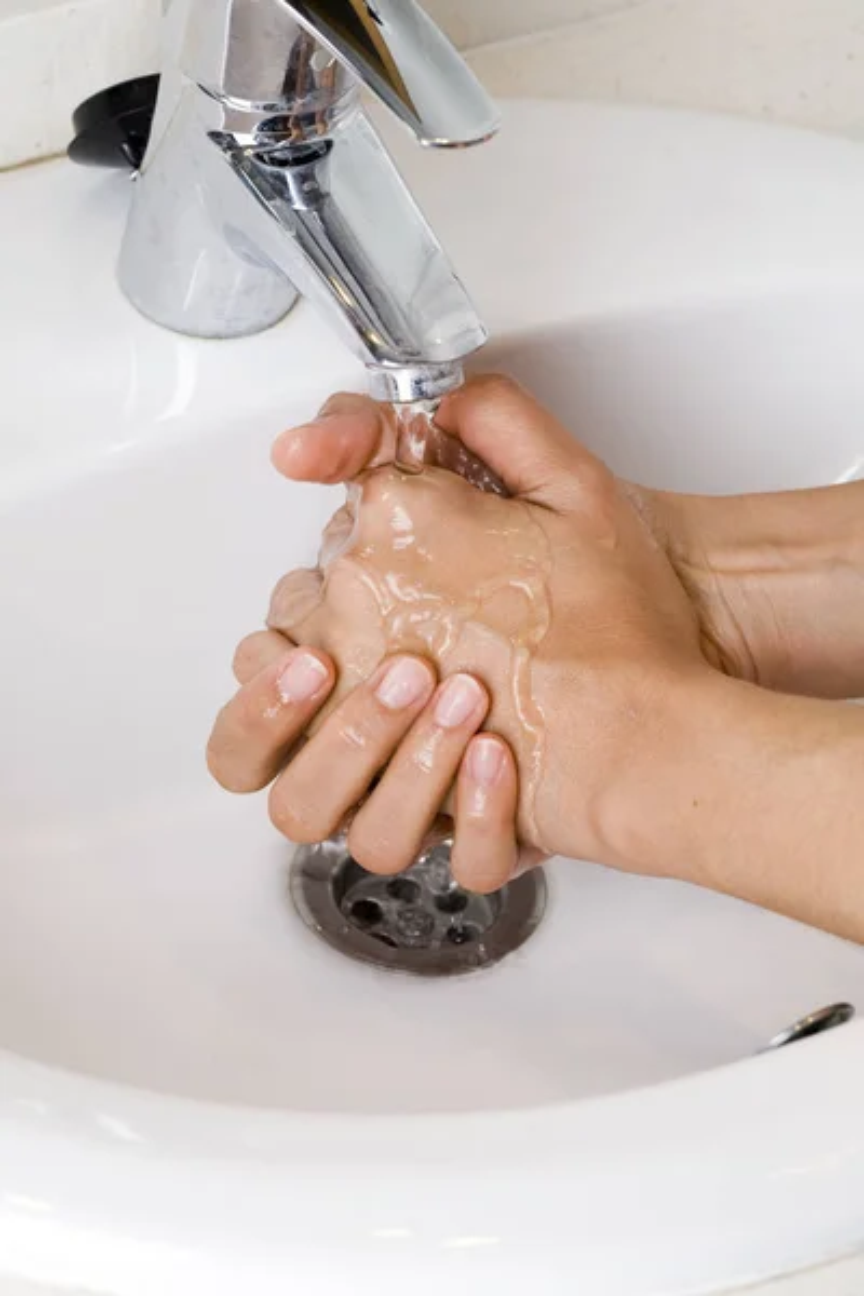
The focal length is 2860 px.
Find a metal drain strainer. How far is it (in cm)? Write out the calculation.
Position in the image: (411, 912)
Opposite edges: (292, 893), (534, 929)
Apparent size = √((534 - 292)² + (929 - 893)²) = 245 px
Physical size ≈ 6.7 cm
Distance = focal length · physical size / apparent size = 2860 · 6.7 / 245 = 78.2 cm
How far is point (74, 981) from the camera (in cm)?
72.4
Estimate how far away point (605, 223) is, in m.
0.811
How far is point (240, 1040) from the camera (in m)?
0.728
